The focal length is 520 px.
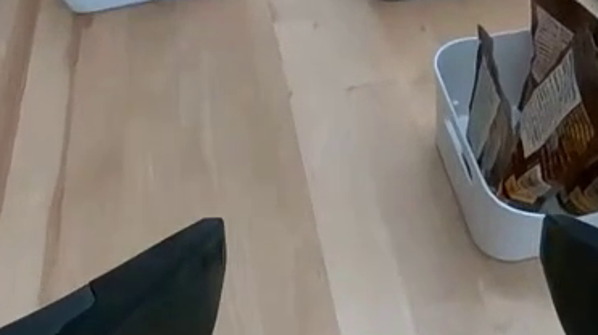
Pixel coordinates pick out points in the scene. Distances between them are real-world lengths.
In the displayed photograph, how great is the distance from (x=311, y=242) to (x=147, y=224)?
12.2 centimetres

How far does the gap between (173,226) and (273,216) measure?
73mm

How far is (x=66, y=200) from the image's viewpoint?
1.344 ft

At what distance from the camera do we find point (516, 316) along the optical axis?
31.9 cm

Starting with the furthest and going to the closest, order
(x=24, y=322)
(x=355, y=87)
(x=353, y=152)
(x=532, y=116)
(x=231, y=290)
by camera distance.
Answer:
1. (x=355, y=87)
2. (x=353, y=152)
3. (x=231, y=290)
4. (x=532, y=116)
5. (x=24, y=322)

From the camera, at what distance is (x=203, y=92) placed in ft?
1.496

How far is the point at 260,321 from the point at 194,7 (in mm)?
329

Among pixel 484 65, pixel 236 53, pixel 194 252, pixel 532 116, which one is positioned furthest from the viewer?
pixel 236 53

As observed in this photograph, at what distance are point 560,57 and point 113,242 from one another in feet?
1.067

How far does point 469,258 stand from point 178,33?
340 millimetres

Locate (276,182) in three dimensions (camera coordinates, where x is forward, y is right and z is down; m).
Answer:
(0.396, -0.016, 0.011)

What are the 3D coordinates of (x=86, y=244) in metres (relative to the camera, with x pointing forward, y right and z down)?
(0.386, -0.153, 0.055)

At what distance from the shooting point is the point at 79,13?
537 mm

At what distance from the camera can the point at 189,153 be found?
42.1 centimetres

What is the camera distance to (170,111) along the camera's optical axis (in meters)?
0.449

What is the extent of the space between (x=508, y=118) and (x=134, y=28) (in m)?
0.386

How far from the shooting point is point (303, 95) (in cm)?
44.1

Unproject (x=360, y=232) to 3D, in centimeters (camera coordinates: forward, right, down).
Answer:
(36.5, 4.3, 4.5)

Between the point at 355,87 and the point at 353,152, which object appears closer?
the point at 353,152

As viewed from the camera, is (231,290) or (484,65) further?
(231,290)

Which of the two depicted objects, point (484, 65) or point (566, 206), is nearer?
point (484, 65)

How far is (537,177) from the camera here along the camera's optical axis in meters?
0.307

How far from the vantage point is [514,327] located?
316mm
